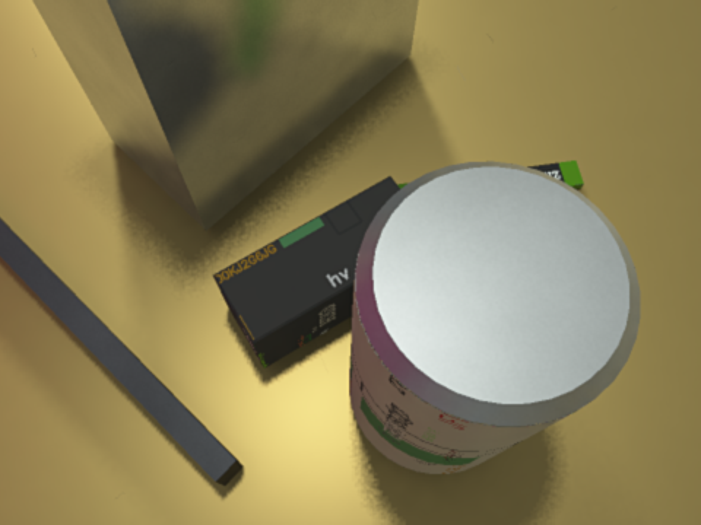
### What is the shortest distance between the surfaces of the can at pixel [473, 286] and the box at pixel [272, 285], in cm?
0.9

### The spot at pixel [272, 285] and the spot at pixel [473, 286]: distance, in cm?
10.5

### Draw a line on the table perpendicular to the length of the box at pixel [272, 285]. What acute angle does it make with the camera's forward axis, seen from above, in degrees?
32

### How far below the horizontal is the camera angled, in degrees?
67

